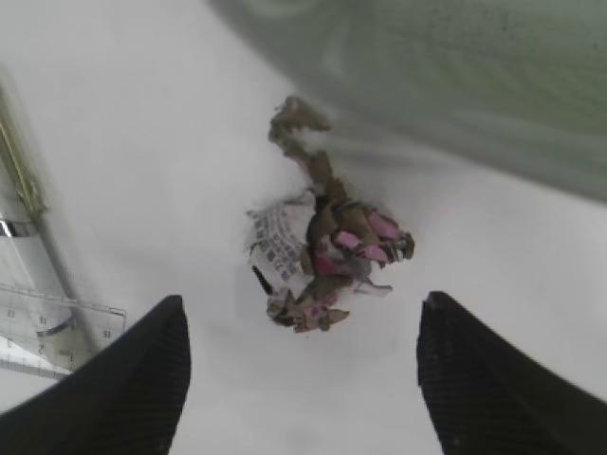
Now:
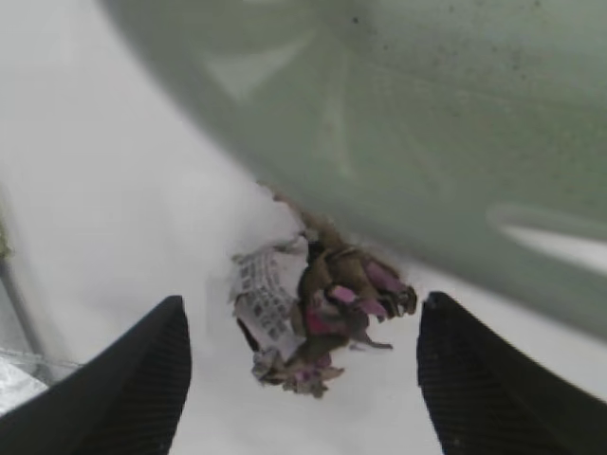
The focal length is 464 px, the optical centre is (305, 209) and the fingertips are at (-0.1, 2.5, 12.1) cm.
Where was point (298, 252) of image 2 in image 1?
[306, 204]
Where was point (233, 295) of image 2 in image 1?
[249, 245]
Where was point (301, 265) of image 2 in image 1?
[309, 214]
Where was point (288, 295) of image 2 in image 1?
[298, 241]
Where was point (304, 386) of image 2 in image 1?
[313, 320]
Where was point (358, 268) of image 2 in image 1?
[361, 217]
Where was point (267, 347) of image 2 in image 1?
[280, 289]
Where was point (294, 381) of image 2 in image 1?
[304, 317]
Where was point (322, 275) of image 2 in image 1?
[329, 222]
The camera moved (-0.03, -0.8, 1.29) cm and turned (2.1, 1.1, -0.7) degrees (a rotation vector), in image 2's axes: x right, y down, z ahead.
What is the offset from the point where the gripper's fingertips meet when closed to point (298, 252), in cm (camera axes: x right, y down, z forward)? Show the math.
In image 1: (306, 204)
Lens distortion: small
With the camera's turn undone = (306, 204) rotated by (-2.1, -1.1, 0.7) degrees = (297, 221)
Parallax in y = 221 − 252 = -31 px
Pixels from centre = 221 − 209 = 12 px
Depth = (focal length × move down − pixels from centre × move ahead) ÷ parallax = (464 × (-0.8) − 12 × 1.29) ÷ (-31) = (-371.2 − 15.48) ÷ (-31) = -386.68 ÷ (-31) = 12.5 cm
Right of the camera = (x − centre x) × depth ÷ focal length = (298 − 305) × 12.5 ÷ 464 = -0.2 cm
Down from the camera = (y − centre y) × depth ÷ focal length = (252 − 209) × 12.5 ÷ 464 = 1.2 cm
From the fingertips = (right, down, depth) − fingertips = (-0.2, 1.2, 12.5) − (-0.1, 2.5, 12.1) = (-0.1, -1.3, 0.4) cm
Would the fingertips close on that exact spot? maybe
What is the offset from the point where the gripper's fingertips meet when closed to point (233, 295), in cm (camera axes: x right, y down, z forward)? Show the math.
In image 1: (249, 245)
Lens distortion: small
With the camera's turn undone = (249, 245) rotated by (-2.1, -1.1, 0.7) degrees = (239, 262)
Parallax in y = 262 − 295 = -33 px
Pixels from centre = 262 − 209 = 53 px
Depth = (focal length × move down − pixels from centre × move ahead) ÷ parallax = (464 × (-0.8) − 53 × 1.29) ÷ (-33) = (-371.2 − 68.37) ÷ (-33) = -439.57 ÷ (-33) = 13.3 cm
Right of the camera = (x − centre x) × depth ÷ focal length = (233 − 305) × 13.3 ÷ 464 = -2.1 cm
Down from the camera = (y − centre y) × depth ÷ focal length = (295 − 209) × 13.3 ÷ 464 = 2.5 cm
From the fingertips = (right, down, depth) − fingertips = (-2.1, 2.5, 13.3) − (-0.1, 2.5, 12.1) = (-2.0, 0.0, 1.2) cm
Would the fingertips close on that exact spot? maybe
